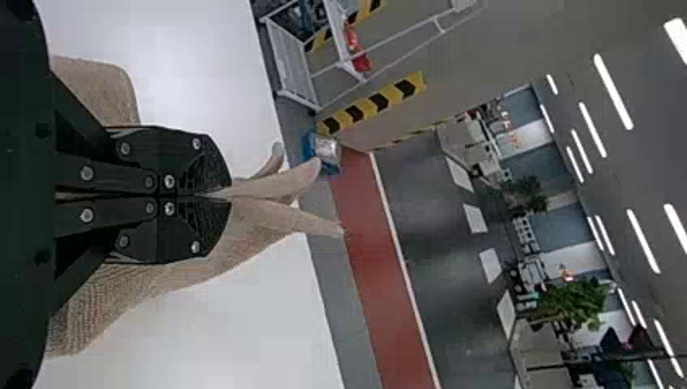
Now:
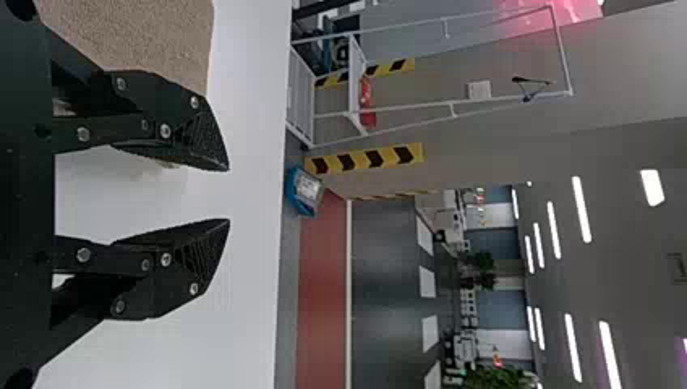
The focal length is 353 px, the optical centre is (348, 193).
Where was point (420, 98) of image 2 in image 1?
[406, 27]
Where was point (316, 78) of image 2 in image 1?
[304, 43]
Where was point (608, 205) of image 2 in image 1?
[642, 82]
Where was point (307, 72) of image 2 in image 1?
[292, 40]
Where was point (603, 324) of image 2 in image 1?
[668, 207]
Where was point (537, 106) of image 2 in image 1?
out of view
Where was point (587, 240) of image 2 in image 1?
[629, 126]
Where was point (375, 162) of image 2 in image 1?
[381, 105]
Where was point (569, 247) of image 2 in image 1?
[611, 139]
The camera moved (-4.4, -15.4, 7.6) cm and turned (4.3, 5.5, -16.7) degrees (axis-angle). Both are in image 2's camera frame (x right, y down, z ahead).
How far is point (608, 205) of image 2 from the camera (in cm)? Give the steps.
Same point in image 1: (642, 82)
Lens distortion: small
With the camera's turn undone = (642, 82) rotated by (-4.3, -5.5, 16.7) degrees = (600, 193)
Disparity in y = 193 - 205 = -12 px
Pixels from centre = 193 - 193 = 0 px
Depth = (focal length * move down - pixels from centre * move ahead) / disparity = (353 * (-15.4) - 0 * 7.6) / (-12) = (-5436.2 - 0) / (-12) = -5436.2 / (-12) = 453.0 cm
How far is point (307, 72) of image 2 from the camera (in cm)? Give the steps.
Same point in image 1: (292, 40)
Lens distortion: small
With the camera's turn undone = (292, 40) rotated by (-4.3, -5.5, 16.7) degrees = (302, 54)
Disparity in y = 54 - 72 = -18 px
Pixels from centre = 54 - 193 = -139 px
Depth = (focal length * move down - pixels from centre * move ahead) / disparity = (353 * (-15.4) - (-139) * 7.6) / (-18) = (-5436.2 - (-1056.4)) / (-18) = -4379.8 / (-18) = 243.3 cm
